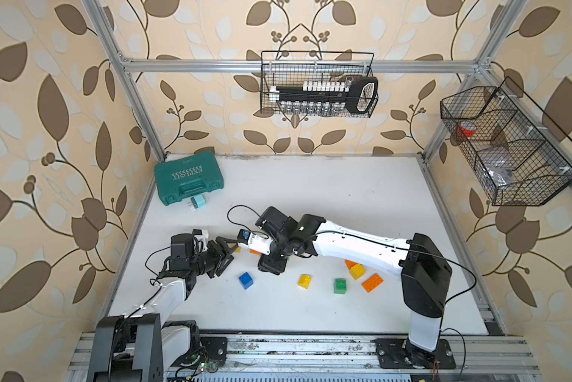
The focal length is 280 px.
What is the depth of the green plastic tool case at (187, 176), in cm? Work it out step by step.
Endpoints: (156, 186), (218, 167)
True size ≈ 24.9 cm
Apparent size = √((218 − 156)² + (186 − 167)²) = 65 px
Distance = focal length × true size ÷ apparent size = 280 × 24.9 ÷ 65 = 107.3 cm
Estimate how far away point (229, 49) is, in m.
0.907
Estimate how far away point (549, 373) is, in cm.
72.2
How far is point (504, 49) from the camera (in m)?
0.862
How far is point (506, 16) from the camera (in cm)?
80.5
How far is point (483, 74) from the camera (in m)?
0.903
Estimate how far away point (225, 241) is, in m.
0.813
